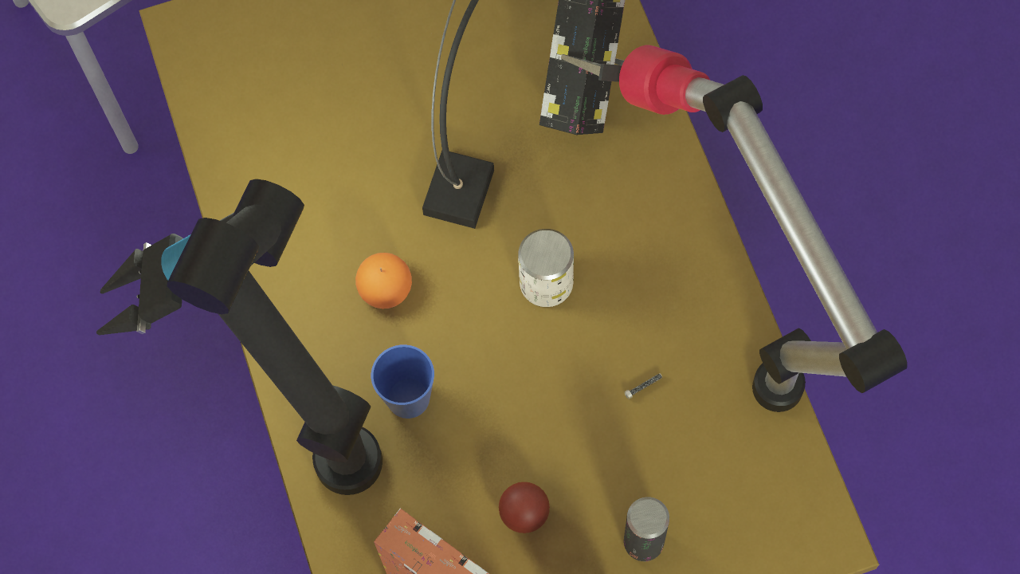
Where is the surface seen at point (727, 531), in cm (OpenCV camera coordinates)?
(28.6, 32.1, 240.4)

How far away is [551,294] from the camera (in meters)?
2.478

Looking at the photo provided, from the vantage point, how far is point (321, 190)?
2.599 meters

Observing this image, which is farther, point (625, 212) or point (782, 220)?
point (625, 212)

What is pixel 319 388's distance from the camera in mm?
2148

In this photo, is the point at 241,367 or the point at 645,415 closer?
the point at 645,415

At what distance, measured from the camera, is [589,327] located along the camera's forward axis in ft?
8.246

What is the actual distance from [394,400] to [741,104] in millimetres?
621

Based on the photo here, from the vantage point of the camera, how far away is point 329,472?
241.1 centimetres

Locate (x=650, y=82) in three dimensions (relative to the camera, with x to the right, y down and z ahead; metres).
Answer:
(0.182, -0.265, 2.375)

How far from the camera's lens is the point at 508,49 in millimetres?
2674

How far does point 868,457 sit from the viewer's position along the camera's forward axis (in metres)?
3.056

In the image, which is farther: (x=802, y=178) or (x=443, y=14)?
(x=802, y=178)

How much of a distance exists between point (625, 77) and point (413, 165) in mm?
367

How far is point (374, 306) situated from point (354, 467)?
23.6 cm

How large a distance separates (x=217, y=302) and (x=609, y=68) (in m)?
0.764

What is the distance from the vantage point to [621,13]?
2539 mm
